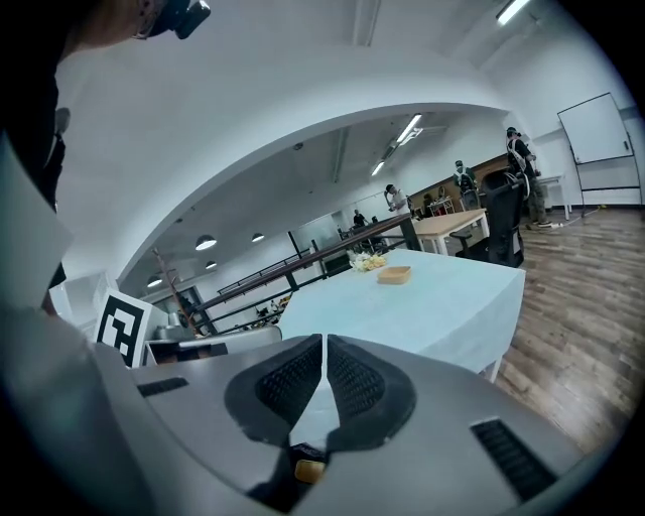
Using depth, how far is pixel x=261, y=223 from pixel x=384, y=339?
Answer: 7064 millimeters
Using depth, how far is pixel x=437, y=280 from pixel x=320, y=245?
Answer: 6826 millimeters
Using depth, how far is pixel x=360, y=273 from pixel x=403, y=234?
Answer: 844 millimeters
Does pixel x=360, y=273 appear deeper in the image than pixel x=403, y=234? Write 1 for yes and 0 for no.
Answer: 0
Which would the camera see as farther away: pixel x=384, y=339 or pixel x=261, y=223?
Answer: pixel x=261, y=223
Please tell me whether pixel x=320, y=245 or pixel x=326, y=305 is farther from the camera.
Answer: pixel x=320, y=245
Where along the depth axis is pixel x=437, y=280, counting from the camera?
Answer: 545 millimeters
